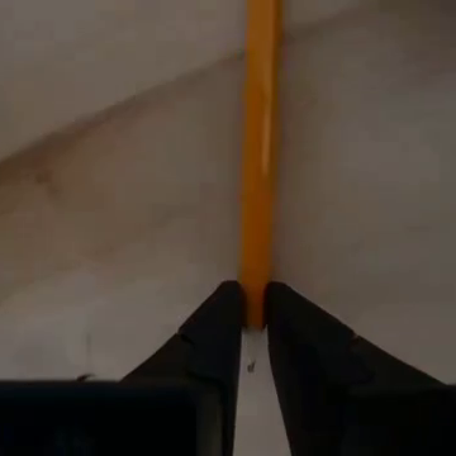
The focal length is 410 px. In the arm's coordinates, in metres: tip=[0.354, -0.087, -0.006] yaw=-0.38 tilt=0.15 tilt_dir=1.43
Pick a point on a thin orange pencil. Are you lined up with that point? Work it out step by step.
Thin orange pencil: at (257, 151)
Where the gripper would land: (256, 293)
Offset right in the image ≈ 0.000 m
Offset up in the image ≈ 0.040 m
Image right, in the arm's axes = (cos(yaw), sin(yaw)) = (cos(-0.38), sin(-0.38)) = (0.929, -0.371)
Image up, in the arm's axes = (-sin(yaw), cos(yaw)) = (0.371, 0.929)
Move = offset right × image right + offset up × image up = 0.000 × (0.929, -0.371) + 0.040 × (0.371, 0.929) = (0.015, 0.037) m
Goal = tip + move = (0.354, -0.087) + (0.015, 0.037) = (0.369, -0.050) m
Distance to move = √(0.015² + 0.037²) = 0.040 m
Lined up (within 0.02 m)? 0.040 ≥ 0.02, so no
